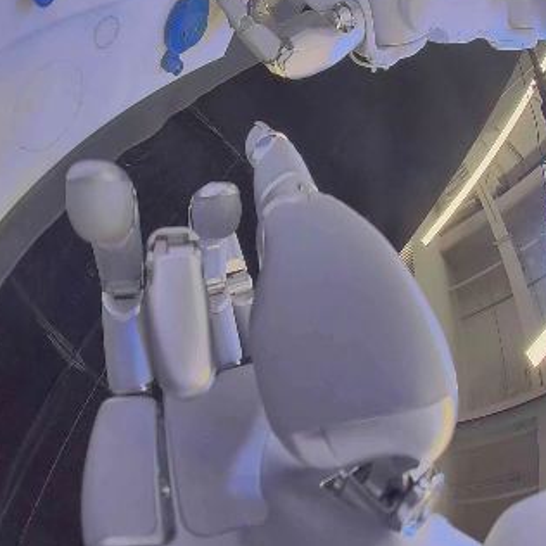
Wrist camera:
Query: What's the z-distance of the point at x=472, y=244 from the camera?
Result: 212.2 centimetres.
Query: What's the z-distance of the point at x=463, y=216 from the camera?
Result: 218.5 centimetres.
Query: What's the z-distance of the point at x=412, y=209 from the camera?
Result: 104.9 centimetres.
Query: What's the z-distance of the point at x=417, y=152 from the camera?
Result: 85.1 centimetres.
